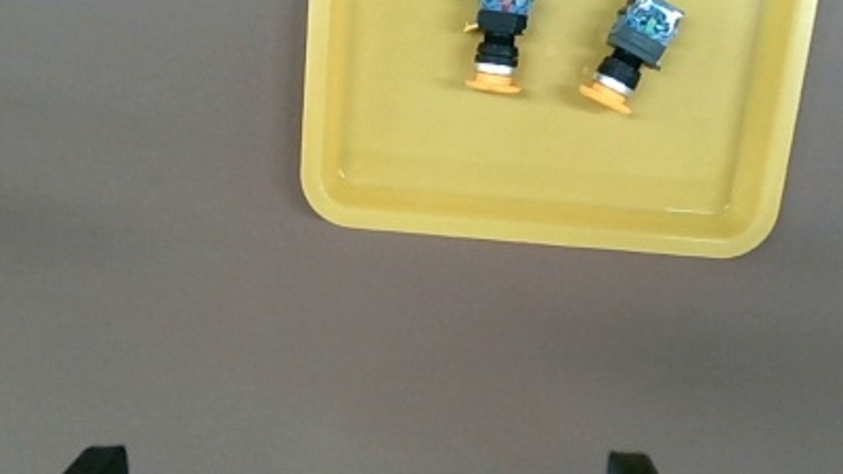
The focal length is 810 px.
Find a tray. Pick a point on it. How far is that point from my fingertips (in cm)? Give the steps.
Where the fingertips would meet: at (375, 470), depth ≈ 16.4 cm
Tray: at (330, 47), depth ≈ 55.5 cm
Ahead = object depth − fingertip depth = 55.5 − 16.4 = 39.1 cm
Right of the fingertips ≈ -5.7 cm
Down from the fingertips ≈ -14.7 cm
Straight-line distance = √(ahead² + right² + down²) = √(39.1² + (-5.7)² + (-14.7)²) = 42.2 cm
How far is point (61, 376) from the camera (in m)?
0.63
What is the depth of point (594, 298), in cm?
60.9
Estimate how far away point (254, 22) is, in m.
0.57
